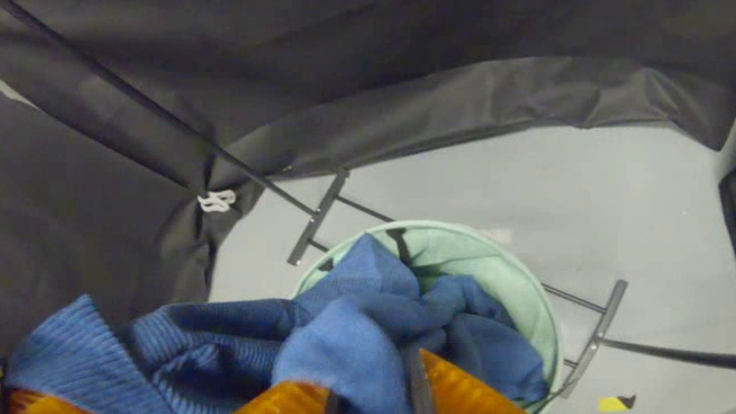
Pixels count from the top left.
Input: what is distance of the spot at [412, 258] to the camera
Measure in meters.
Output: It's roughly 0.444 meters from the lens.
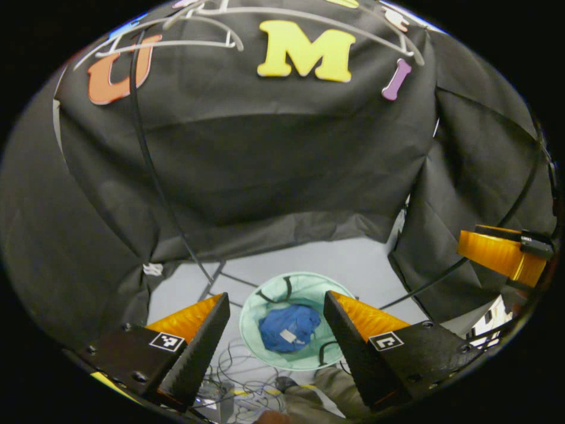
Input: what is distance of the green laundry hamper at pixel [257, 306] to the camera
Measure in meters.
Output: It's roughly 0.580 meters from the lens.
